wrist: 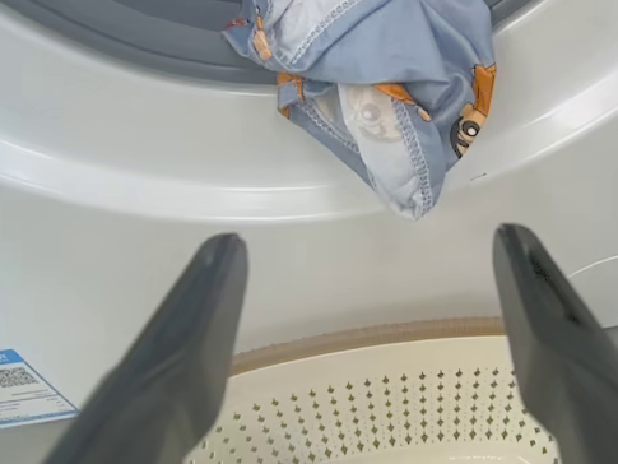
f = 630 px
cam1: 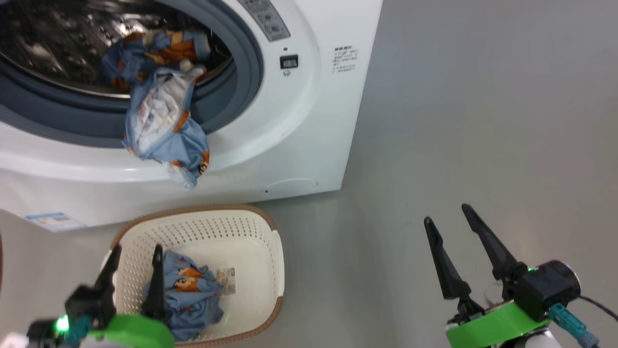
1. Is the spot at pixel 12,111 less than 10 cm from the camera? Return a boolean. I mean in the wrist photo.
False
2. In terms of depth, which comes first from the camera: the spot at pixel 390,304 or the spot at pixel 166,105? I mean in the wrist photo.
spot at pixel 166,105
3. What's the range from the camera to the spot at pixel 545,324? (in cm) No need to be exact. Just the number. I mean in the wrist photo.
8
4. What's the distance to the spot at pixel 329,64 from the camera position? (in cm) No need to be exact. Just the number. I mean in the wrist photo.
24
